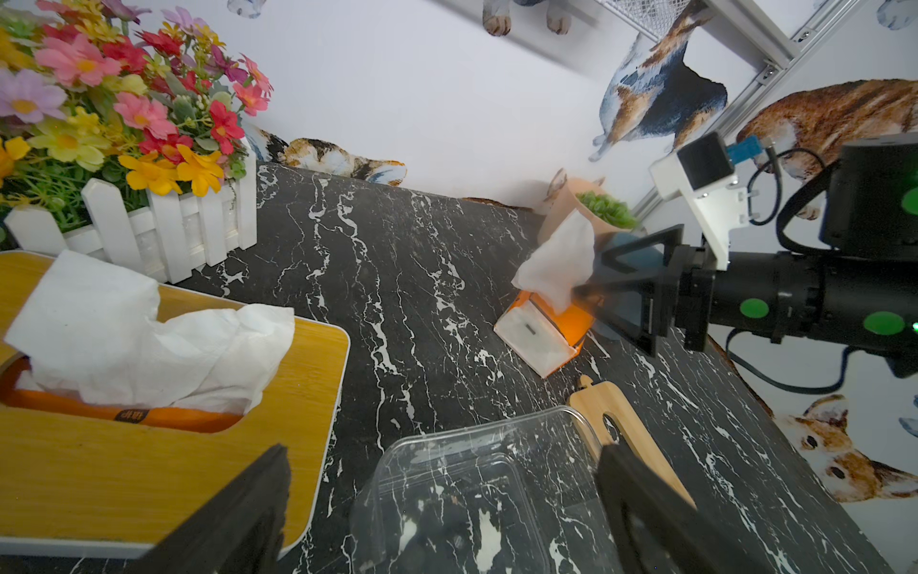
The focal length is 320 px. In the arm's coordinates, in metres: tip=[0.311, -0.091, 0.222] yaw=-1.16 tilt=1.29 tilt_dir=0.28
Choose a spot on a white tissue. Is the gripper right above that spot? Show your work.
White tissue: pixel (556, 268)
Going straight down, the gripper lands at: (332, 560)
Error right in the image ≈ 0.207 m
Error up in the image ≈ 0.286 m
Image right, in the arm's axes = (cos(yaw), sin(yaw)) = (cos(-1.16), sin(-1.16)) = (0.399, -0.917)
Image up, in the arm's axes = (-sin(yaw), cos(yaw)) = (0.917, 0.399)
Move = error right × image right + error up × image up = 0.207 × (0.399, -0.917) + 0.286 × (0.917, 0.399) = (0.345, -0.076) m
Target = tip + move = (0.311, -0.091) + (0.345, -0.076) = (0.656, -0.167) m
Distance to move = √(0.345² + (-0.076)²) = 0.353 m
Lined up (within 0.02 m)? 0.353 ≥ 0.02, so no
